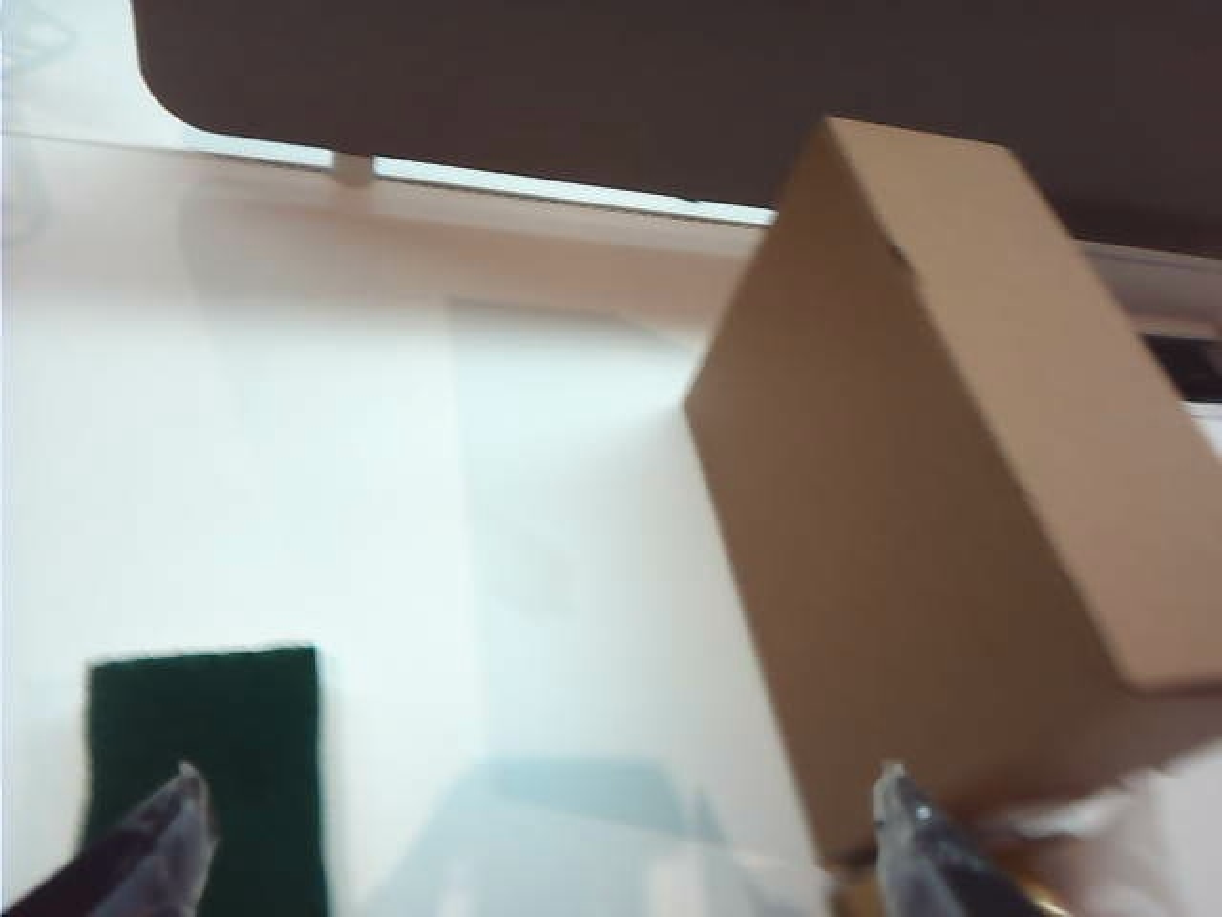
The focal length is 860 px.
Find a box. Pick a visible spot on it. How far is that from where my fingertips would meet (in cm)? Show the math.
Where the fingertips would meet: at (542, 808), depth ≈ 9.5 cm
Box: at (955, 497), depth ≈ 26.9 cm
Ahead = object depth − fingertip depth = 26.9 − 9.5 = 17.4 cm
Right of the fingertips ≈ 11.1 cm
Down from the fingertips ≈ -2.7 cm
Total distance = √(ahead² + right² + down²) = √(17.4² + 11.1² + (-2.7)²) = 20.8 cm
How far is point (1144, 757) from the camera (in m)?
0.272
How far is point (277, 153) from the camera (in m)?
0.496
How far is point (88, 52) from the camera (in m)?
0.497
